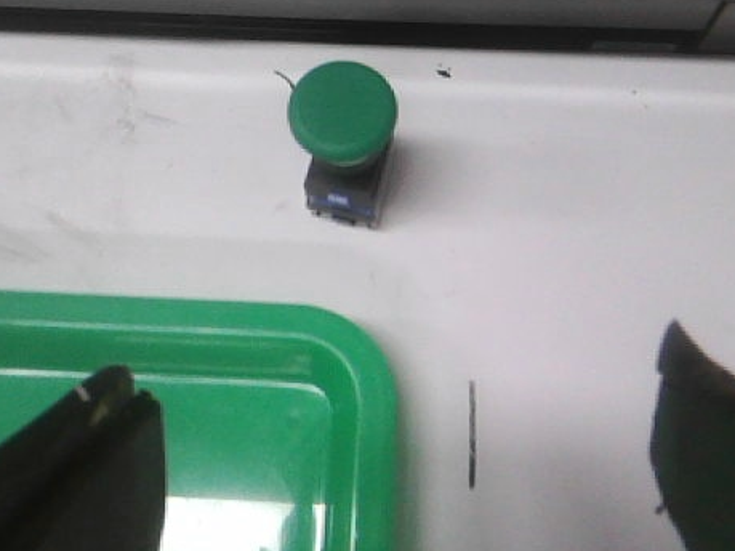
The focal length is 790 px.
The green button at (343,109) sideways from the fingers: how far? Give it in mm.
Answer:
left: 19
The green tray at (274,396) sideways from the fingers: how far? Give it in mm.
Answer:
left: 47
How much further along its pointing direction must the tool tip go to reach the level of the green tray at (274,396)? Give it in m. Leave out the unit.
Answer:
0.159
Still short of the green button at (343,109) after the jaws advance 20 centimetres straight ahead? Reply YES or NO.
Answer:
NO
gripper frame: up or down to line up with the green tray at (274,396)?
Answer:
down
